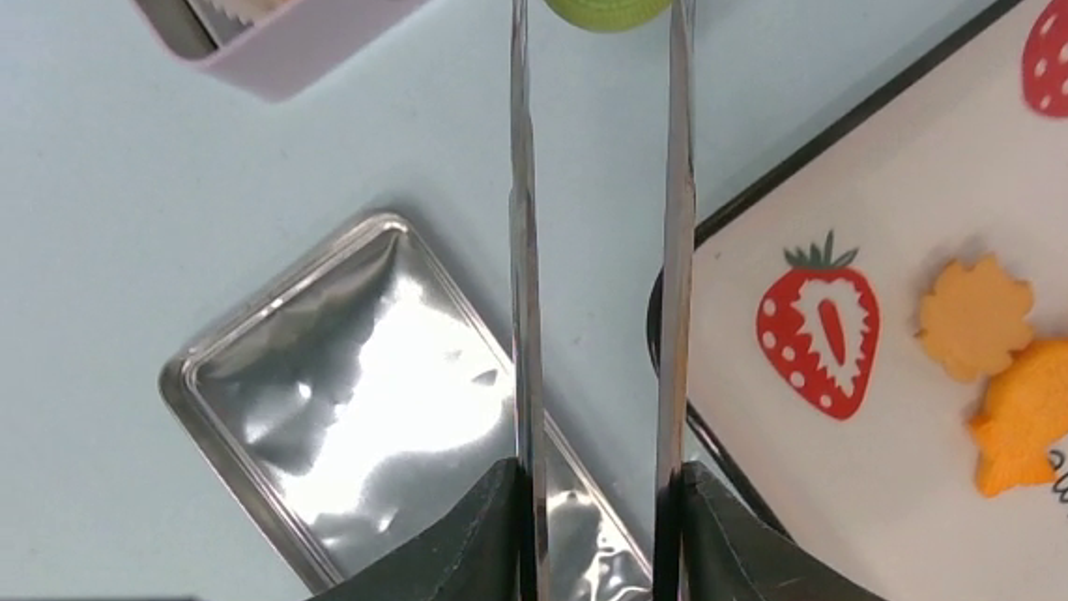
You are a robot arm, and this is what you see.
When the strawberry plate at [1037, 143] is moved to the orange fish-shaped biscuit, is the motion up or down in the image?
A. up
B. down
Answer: B
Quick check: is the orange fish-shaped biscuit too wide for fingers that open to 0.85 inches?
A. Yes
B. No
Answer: A
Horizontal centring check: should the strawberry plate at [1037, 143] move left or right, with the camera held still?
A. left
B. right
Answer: A
